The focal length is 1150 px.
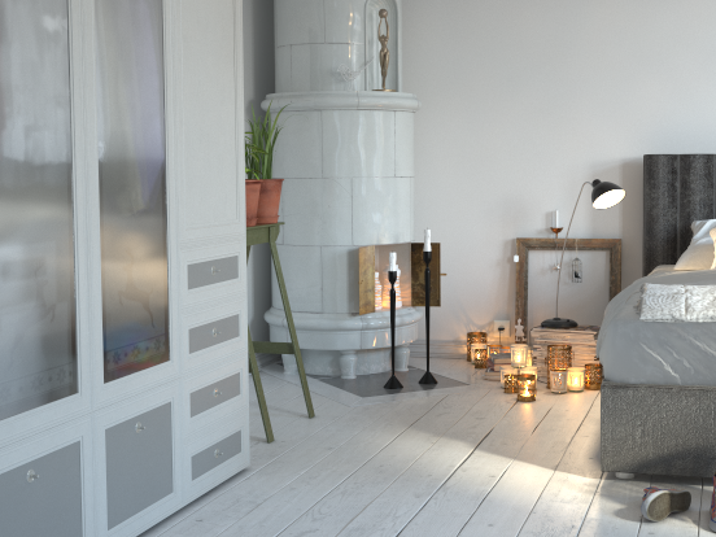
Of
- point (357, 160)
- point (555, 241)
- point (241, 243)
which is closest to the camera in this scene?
point (241, 243)

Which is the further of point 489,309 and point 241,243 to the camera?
point 489,309

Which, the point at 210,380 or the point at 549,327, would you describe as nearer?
the point at 210,380

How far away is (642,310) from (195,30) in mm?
1608

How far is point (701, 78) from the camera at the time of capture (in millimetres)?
5488

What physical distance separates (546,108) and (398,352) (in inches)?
56.5

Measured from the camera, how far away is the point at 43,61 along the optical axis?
11.2 ft

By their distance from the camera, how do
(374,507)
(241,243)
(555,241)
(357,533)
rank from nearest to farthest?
1. (357,533)
2. (374,507)
3. (241,243)
4. (555,241)

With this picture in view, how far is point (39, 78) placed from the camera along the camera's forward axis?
3.38m

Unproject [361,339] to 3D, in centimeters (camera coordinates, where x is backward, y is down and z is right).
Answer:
(-538, 33, 2)

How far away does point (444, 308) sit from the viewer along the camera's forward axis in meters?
6.00

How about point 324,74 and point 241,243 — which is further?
point 324,74

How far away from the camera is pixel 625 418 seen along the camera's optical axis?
11.7ft

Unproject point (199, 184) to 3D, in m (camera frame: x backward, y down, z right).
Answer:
(-3.47, -0.25, -0.47)

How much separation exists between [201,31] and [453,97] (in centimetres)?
261

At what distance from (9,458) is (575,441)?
7.21ft

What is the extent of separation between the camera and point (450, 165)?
233 inches

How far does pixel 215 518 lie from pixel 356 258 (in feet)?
7.20

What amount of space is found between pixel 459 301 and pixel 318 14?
65.2 inches

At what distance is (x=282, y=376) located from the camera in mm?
5485

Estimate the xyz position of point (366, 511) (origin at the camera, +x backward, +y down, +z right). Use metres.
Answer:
(-3.36, 0.70, 0.03)

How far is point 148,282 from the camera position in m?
3.58

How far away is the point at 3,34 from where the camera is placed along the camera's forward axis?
338 centimetres
